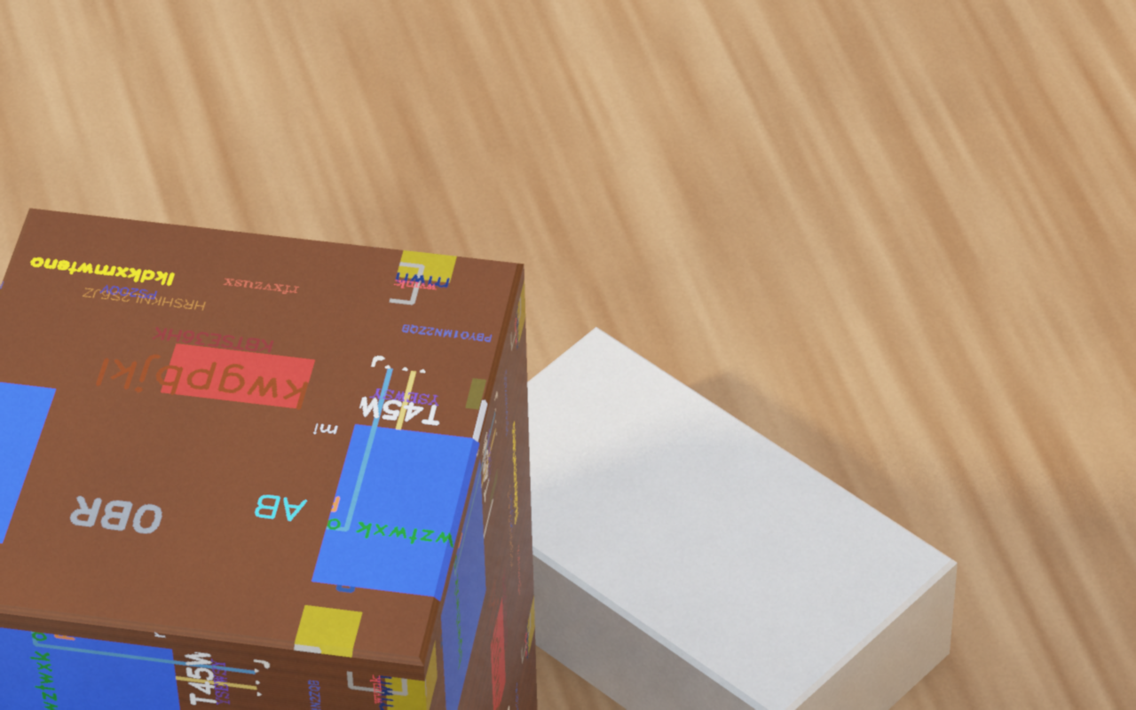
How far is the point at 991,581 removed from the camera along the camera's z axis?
0.682m

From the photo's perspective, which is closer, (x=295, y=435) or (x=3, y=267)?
(x=295, y=435)

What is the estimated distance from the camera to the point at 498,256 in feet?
2.412

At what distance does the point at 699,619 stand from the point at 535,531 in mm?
32

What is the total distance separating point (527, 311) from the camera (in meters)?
0.726

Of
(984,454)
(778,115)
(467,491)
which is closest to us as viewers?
(467,491)

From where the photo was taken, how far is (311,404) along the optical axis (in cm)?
54.5

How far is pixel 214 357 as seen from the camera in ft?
1.809

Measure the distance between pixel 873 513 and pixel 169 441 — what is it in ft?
0.516

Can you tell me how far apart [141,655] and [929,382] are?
8.87 inches

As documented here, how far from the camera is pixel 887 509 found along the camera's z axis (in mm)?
693

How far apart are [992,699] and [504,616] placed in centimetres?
11.3

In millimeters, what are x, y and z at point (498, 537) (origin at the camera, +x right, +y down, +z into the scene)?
(-10, 25, 570)

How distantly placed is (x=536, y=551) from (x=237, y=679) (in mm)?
137

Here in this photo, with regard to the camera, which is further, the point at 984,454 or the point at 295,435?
the point at 984,454

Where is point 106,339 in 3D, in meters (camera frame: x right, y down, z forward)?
(-0.063, -0.002, 0.554)

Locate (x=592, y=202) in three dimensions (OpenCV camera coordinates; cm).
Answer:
(0.4, -2.8, 74.4)

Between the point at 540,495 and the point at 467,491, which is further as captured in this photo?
the point at 540,495

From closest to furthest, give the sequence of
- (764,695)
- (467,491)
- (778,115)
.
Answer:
(467,491) → (764,695) → (778,115)

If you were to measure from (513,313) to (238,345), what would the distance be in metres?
0.038

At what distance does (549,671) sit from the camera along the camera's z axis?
0.670 meters

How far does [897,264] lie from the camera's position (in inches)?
28.84

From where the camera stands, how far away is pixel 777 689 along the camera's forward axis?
2.084 ft
